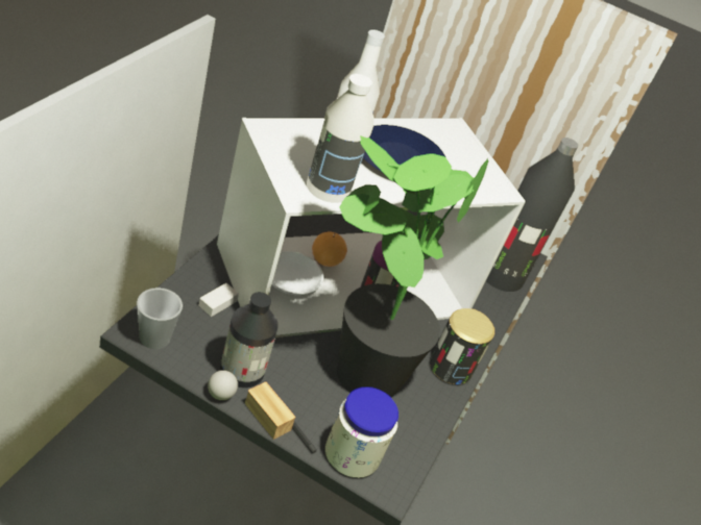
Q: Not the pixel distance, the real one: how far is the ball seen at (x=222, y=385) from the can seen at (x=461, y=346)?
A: Around 1.2 ft.
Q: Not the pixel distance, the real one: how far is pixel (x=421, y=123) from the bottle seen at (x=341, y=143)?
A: Around 1.1 ft.
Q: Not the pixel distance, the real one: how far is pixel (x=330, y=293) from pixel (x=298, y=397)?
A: Around 0.8 ft.
